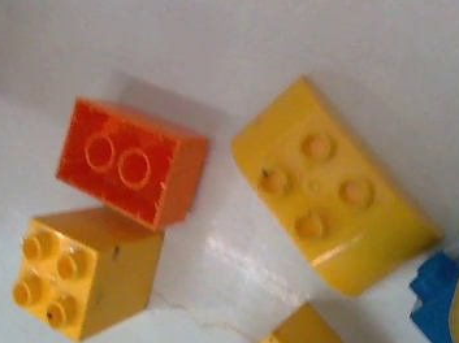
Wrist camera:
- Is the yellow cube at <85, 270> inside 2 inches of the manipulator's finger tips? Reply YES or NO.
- NO
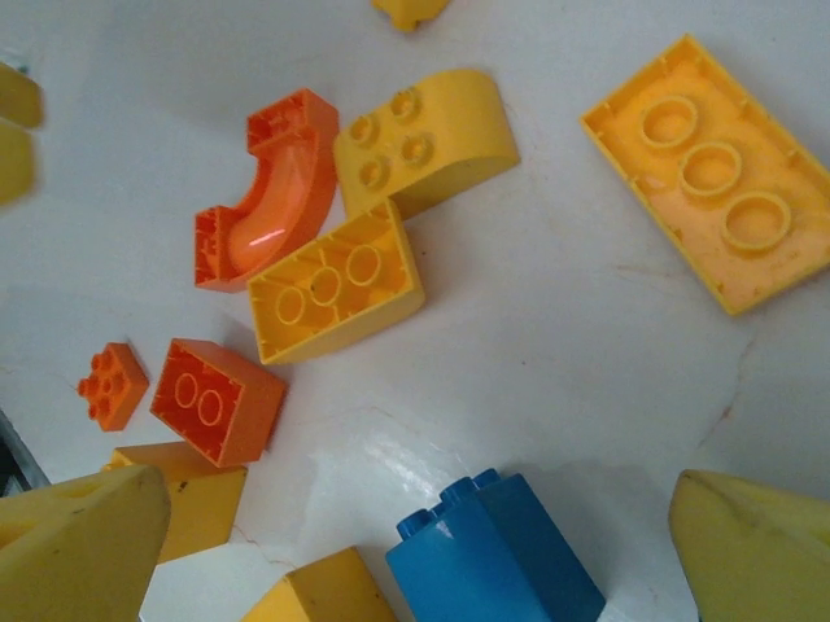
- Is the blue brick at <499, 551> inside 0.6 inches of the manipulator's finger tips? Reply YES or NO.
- NO
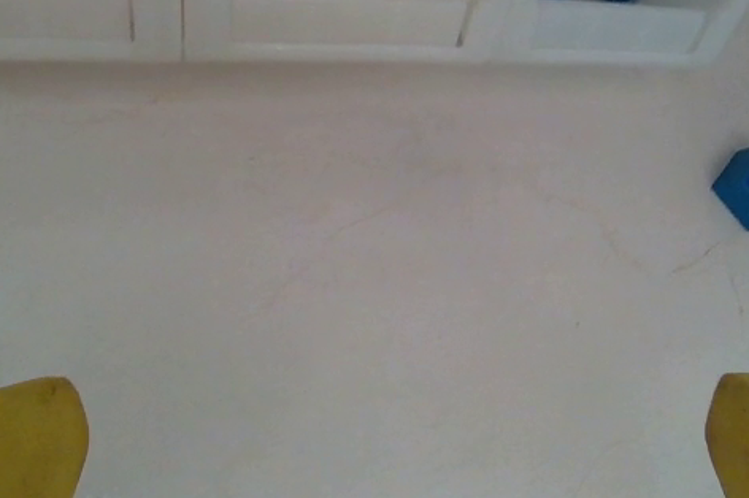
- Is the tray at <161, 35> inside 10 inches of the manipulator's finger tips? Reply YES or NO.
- YES
